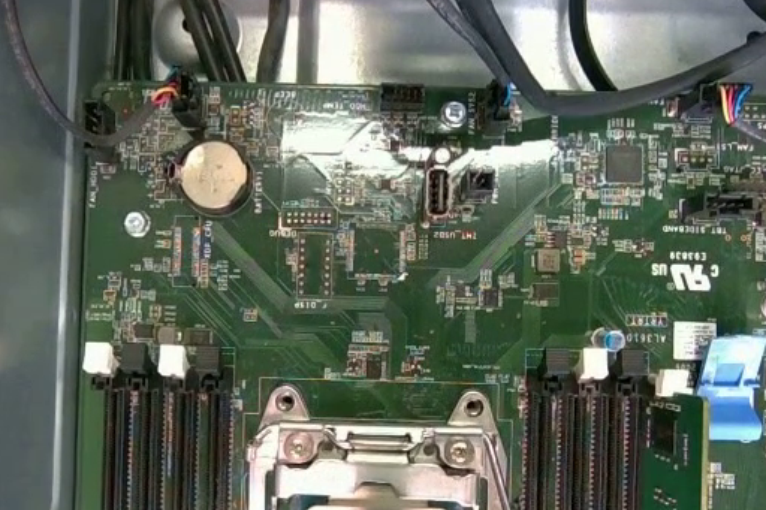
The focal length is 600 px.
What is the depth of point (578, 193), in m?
0.18
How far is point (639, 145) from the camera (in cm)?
17.7
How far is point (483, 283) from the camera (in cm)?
17.7
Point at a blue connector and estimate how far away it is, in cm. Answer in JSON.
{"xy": [729, 382], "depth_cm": 17.3}
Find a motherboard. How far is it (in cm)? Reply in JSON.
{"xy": [352, 287], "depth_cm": 17.8}
